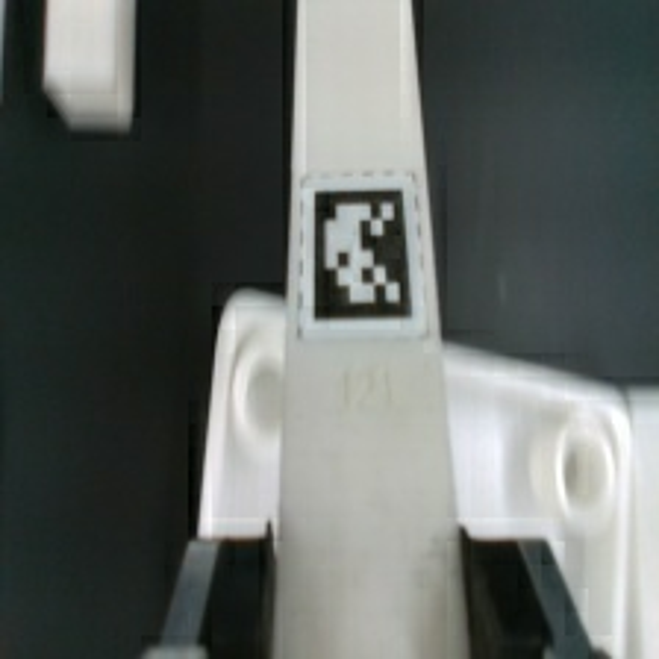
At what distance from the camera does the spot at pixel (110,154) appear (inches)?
It's about 9.7 in away.
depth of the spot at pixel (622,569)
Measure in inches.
9.7 in.
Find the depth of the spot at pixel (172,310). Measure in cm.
Approximately 24.3 cm.
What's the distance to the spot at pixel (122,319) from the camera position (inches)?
9.4 in from the camera.
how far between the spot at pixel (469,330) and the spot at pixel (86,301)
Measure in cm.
They're about 20.4 cm apart.
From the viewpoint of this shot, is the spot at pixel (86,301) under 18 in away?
Yes
